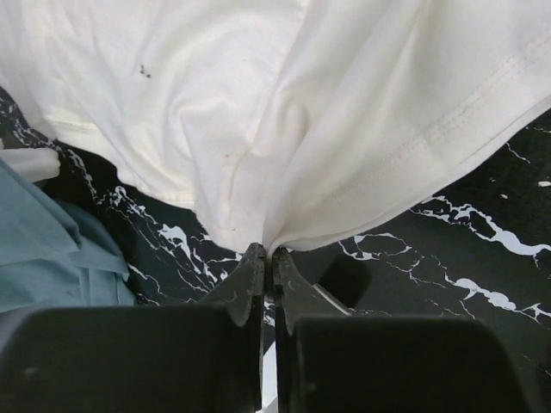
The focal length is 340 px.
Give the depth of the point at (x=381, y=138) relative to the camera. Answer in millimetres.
The distance between the lens and the point at (x=381, y=138) is 161 mm.

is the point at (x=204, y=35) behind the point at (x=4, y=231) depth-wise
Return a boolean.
False

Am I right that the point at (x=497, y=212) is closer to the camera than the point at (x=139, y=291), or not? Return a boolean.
True

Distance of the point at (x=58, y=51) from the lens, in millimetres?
From the viewpoint of this photo, the point at (x=58, y=51) is 288 mm away.

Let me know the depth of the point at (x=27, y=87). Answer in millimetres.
From where the picture was taken, the point at (x=27, y=87) is about 319 mm away.

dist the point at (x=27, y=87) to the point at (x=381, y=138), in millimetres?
The 3D distance between the point at (x=27, y=87) and the point at (x=381, y=138) comes to 340 mm.

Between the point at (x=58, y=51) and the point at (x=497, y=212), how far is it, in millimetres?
The distance from the point at (x=497, y=212) to the point at (x=58, y=51) is 350 mm.

